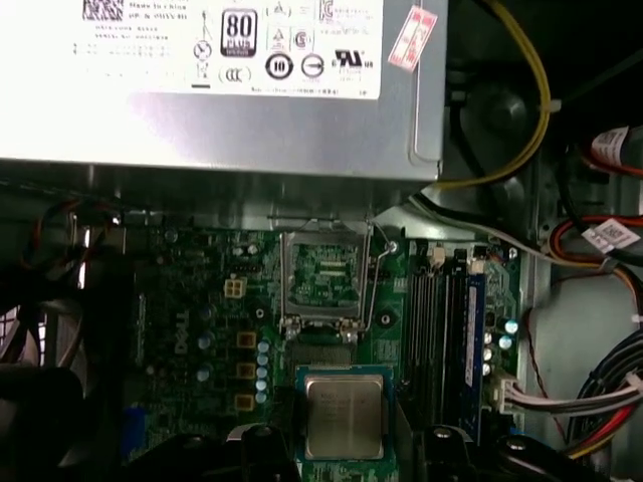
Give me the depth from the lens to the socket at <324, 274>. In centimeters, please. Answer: ~23.7 centimeters
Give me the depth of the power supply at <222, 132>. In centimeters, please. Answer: ~9.7 centimeters
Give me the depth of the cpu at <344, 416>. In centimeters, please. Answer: ~15.1 centimeters
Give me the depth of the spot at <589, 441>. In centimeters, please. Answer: ~18.4 centimeters
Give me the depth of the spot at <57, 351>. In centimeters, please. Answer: ~17.5 centimeters
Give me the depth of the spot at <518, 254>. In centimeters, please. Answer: ~23.8 centimeters
